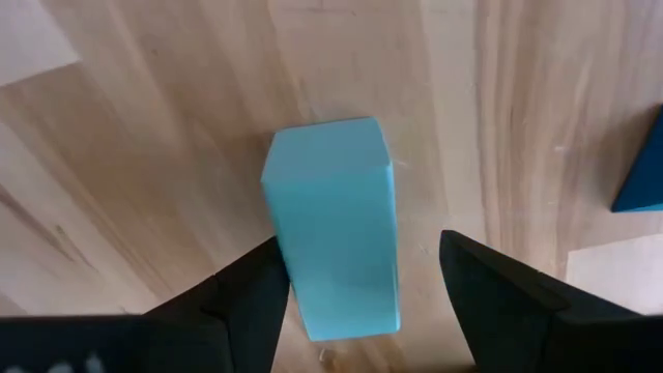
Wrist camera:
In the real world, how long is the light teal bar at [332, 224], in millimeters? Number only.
66
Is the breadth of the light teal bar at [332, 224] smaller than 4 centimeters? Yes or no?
Yes
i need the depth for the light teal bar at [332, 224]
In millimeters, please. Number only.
82
